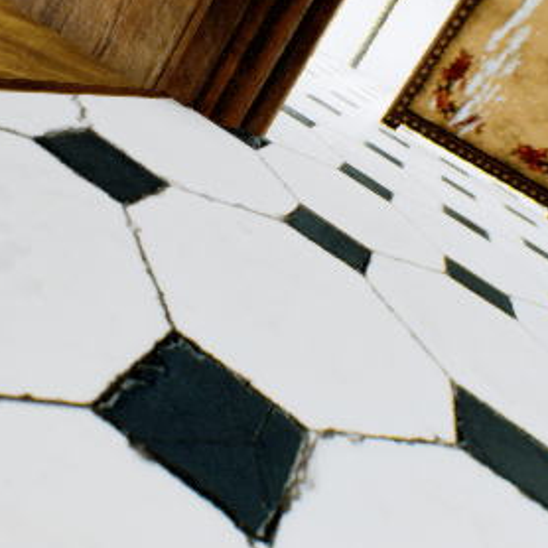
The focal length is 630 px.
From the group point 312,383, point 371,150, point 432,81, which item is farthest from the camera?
point 432,81

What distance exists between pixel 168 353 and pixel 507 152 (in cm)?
274

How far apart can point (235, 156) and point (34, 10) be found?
53 cm

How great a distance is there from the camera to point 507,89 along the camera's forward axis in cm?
282

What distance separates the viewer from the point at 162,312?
1.94ft

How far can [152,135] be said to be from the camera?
38.9 inches

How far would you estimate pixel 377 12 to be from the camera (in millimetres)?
5401

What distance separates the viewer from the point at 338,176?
4.80 feet

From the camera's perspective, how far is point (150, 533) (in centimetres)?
40

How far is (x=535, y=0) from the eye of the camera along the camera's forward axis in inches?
104

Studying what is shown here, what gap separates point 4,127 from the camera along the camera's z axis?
714 millimetres

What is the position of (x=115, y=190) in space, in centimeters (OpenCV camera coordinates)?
(-19, -10, 74)

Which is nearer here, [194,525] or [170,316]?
[194,525]

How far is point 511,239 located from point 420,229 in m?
0.68

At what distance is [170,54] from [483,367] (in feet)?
2.50

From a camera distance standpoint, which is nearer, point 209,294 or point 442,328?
point 209,294

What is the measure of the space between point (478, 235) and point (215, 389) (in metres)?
1.38

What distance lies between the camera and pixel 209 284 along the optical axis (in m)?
0.69

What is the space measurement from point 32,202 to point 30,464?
308 millimetres

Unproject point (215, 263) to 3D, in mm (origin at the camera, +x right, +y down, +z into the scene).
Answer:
(-69, -17, 737)

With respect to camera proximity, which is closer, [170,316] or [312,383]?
[170,316]

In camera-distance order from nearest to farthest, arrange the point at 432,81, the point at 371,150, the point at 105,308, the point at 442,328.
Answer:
the point at 105,308 < the point at 442,328 < the point at 371,150 < the point at 432,81

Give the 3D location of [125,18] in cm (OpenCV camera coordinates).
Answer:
(-29, -50, 115)
